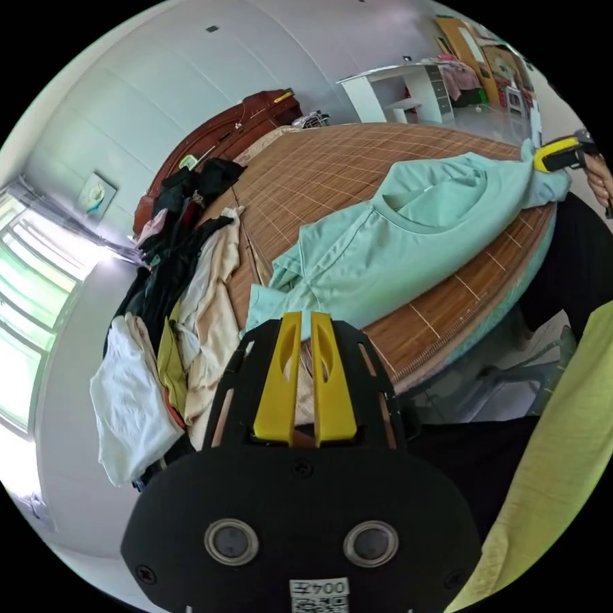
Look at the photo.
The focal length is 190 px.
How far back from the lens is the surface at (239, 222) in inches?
The surface at (239, 222) lies at roughly 25.4in from the camera.
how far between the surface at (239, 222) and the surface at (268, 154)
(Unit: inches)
distance from the surface at (239, 222) to the surface at (268, 154) is roughly 37.5in
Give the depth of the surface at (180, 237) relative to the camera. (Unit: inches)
Relative to the camera, the surface at (180, 237) sits at a depth of 41.6in.
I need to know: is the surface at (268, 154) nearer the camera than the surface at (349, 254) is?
no
